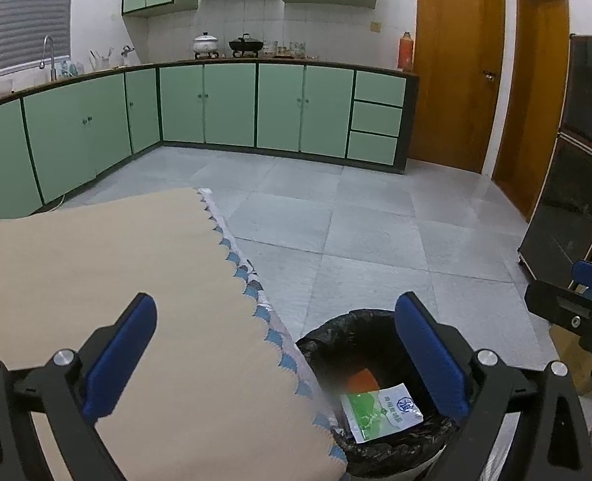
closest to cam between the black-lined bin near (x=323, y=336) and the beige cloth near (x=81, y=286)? The beige cloth
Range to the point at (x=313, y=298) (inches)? Approximately 43 in
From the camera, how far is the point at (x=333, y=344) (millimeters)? Approximately 570 mm
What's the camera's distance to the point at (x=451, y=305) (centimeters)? Approximately 107 cm
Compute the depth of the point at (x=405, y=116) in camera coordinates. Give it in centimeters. Approximately 196 cm
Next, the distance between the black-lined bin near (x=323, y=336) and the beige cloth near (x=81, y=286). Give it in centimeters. Approximately 44 cm
